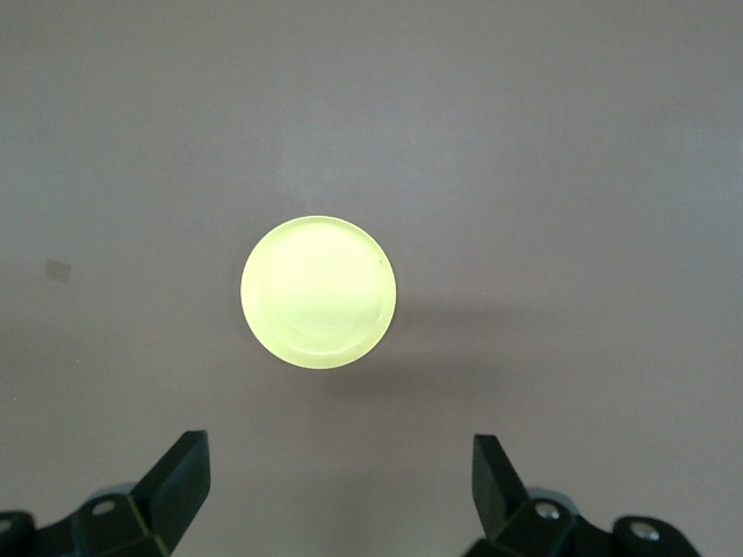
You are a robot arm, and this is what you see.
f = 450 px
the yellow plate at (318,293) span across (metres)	0.188
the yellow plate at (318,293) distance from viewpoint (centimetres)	55.5
